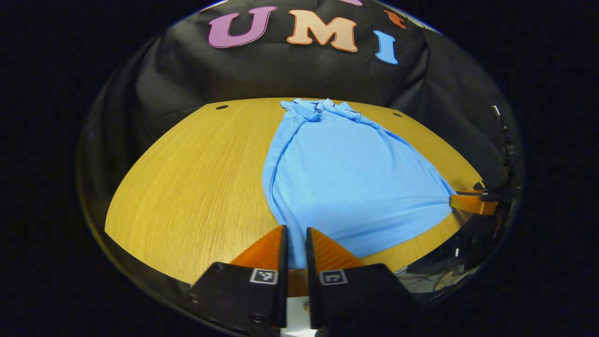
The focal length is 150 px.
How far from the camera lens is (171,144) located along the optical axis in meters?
0.270

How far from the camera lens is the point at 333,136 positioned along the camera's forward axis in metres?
0.312

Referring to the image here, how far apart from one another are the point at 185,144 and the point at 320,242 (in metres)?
0.350

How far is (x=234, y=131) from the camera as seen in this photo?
31.9 cm

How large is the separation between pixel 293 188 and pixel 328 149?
0.122 m

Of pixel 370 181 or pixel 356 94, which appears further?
pixel 356 94

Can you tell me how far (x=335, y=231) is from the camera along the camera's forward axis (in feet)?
0.492

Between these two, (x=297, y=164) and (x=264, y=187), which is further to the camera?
(x=297, y=164)

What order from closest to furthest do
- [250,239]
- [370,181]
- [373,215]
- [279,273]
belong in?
[279,273], [250,239], [373,215], [370,181]

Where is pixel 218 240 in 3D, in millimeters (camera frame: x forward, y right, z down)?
(129, -87, 85)

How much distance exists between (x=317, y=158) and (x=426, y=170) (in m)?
0.251

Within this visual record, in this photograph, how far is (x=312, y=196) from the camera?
186 mm

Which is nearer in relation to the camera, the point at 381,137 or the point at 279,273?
the point at 279,273

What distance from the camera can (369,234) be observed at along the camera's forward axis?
0.146m

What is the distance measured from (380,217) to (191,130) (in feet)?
1.575

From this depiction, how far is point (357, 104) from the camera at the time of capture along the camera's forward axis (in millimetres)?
630

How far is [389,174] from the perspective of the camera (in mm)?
227

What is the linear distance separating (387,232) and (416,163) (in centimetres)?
21.9

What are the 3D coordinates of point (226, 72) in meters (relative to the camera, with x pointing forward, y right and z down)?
(0.452, -0.314, -0.485)

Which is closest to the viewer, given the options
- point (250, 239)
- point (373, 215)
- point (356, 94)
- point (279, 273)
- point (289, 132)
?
point (279, 273)

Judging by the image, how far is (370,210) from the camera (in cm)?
17.1

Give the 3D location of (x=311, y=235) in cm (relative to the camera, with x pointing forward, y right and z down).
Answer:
(12.3, 1.2, 6.6)

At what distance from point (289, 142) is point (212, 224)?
0.206 m
